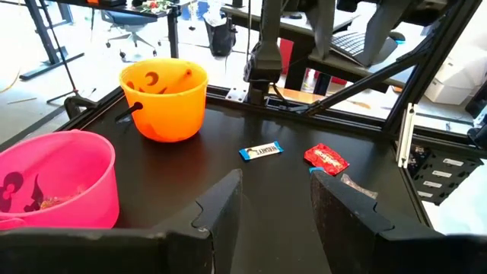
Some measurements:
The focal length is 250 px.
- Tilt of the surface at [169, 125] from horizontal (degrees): 83 deg
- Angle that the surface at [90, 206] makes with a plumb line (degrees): 10 deg
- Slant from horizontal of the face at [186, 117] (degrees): 83 deg
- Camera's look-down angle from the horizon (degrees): 39 deg
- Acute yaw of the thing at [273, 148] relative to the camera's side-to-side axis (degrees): 25 deg
